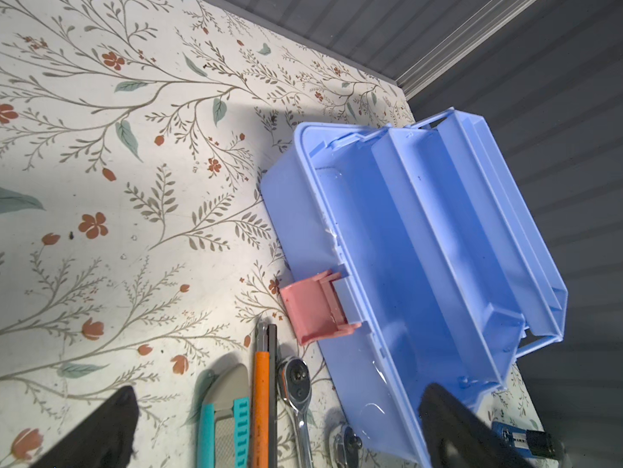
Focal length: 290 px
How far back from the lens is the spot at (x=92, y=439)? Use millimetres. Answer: 66 millimetres
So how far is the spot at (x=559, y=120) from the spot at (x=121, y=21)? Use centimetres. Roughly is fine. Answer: 66 centimetres
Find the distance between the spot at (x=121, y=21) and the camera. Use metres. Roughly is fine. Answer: 0.23 metres
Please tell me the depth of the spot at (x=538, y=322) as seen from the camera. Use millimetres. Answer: 307 millimetres
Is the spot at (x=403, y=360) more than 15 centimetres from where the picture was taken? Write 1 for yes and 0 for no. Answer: 1
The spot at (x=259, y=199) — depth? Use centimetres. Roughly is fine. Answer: 27 centimetres
